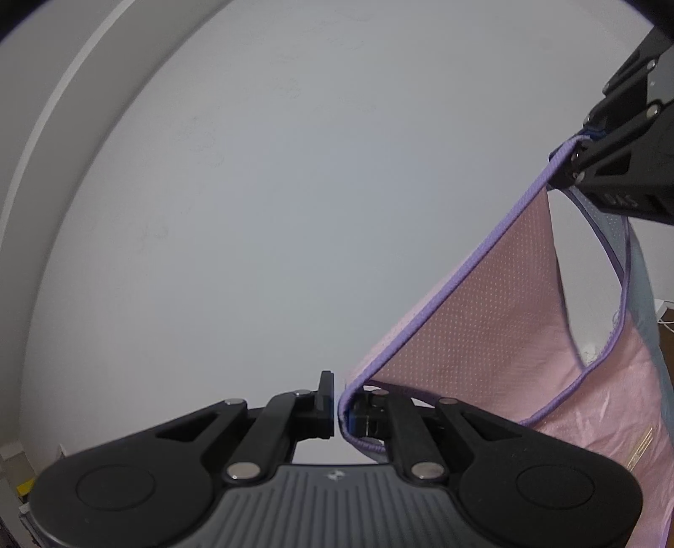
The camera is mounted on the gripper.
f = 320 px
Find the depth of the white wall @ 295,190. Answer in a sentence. From where the picture was taken, the white wall @ 295,190 is about 54.0 cm away.
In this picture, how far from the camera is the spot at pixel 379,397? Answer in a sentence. The distance between the lens and the spot at pixel 379,397 is 11.1 cm.
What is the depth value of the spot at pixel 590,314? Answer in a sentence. From the viewpoint of this photo, the spot at pixel 590,314 is 43.2 cm away.
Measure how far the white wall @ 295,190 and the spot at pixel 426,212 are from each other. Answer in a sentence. In the real scene, the white wall @ 295,190 and the spot at pixel 426,212 are separated by 23.5 cm, point to point.
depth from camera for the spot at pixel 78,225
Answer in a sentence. From where the picture was taken, the spot at pixel 78,225 is about 72.5 cm away.
